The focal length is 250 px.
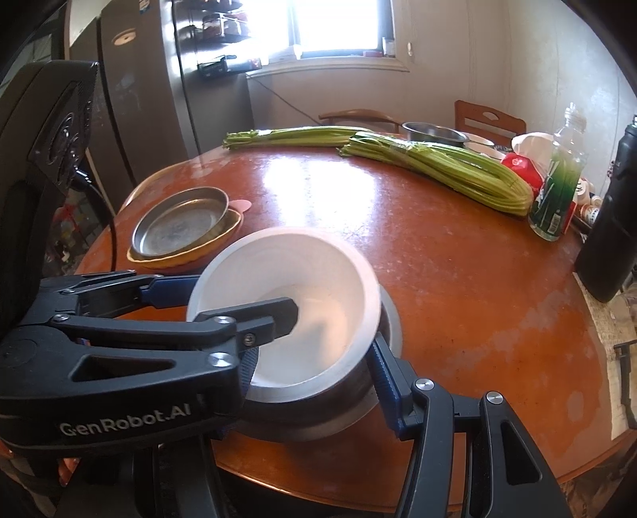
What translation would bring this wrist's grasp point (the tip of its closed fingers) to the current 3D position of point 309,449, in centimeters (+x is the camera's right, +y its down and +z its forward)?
(-0.4, 8.1, 0.4)

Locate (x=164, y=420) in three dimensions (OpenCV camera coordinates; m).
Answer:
(-0.035, 0.034, 0.042)

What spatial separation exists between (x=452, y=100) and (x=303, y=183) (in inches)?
48.46

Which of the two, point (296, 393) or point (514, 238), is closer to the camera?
point (296, 393)

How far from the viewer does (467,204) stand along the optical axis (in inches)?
13.07

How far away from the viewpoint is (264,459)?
12.8cm

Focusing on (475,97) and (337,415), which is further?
(475,97)

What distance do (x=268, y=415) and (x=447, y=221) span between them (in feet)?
1.039

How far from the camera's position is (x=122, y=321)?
6.1 centimetres

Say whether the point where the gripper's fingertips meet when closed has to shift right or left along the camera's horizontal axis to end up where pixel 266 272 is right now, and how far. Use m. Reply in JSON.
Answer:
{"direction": "left", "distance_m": 0.033}

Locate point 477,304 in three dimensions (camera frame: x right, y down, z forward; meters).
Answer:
(0.160, 0.031, 0.201)

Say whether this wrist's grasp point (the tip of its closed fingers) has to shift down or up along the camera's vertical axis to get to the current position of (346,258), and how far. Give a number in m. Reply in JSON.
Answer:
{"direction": "up", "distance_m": 0.044}

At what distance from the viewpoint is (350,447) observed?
13.2 cm

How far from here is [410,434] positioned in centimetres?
6.1

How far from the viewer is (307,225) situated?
30.9 cm

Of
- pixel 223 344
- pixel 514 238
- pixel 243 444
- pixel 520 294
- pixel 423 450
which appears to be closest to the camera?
pixel 423 450

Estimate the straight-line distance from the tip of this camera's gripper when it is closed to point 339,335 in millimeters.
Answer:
19

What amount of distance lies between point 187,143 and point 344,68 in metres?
0.902

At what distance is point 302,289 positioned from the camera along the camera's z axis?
16.6cm

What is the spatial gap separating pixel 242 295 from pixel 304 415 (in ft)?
0.278

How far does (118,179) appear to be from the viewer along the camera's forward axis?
1011 millimetres

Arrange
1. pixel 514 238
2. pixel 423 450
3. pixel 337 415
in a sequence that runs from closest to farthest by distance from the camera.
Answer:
pixel 423 450
pixel 337 415
pixel 514 238

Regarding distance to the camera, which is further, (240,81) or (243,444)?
(240,81)

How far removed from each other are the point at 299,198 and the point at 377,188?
12.6 cm

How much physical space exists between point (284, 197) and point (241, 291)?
253 mm

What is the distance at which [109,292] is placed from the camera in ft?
0.305

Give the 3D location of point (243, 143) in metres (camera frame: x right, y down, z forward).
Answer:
(-0.194, -0.357, 0.591)
